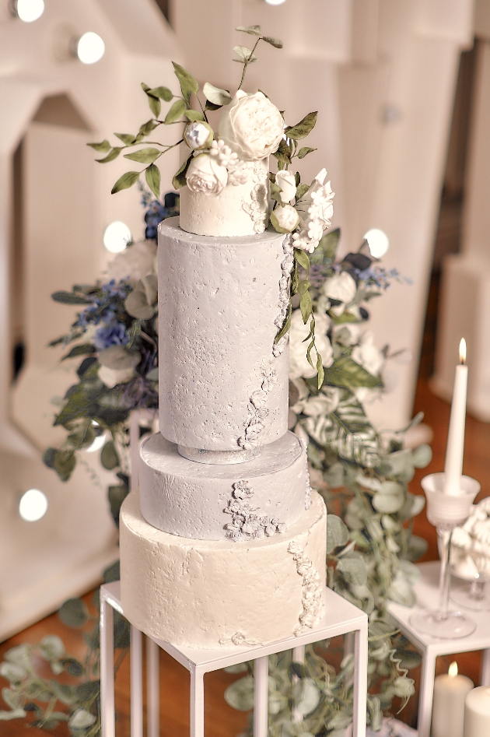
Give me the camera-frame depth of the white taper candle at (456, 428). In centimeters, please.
Around 180.1 centimeters.
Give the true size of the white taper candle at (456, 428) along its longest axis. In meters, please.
That's around 0.199 meters.
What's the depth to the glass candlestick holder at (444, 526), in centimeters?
It's roughly 183.4 centimeters from the lens.
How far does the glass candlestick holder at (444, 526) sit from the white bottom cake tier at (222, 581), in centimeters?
About 36.1 centimeters, straight-line.
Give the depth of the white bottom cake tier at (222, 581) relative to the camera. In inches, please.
63.5 inches.
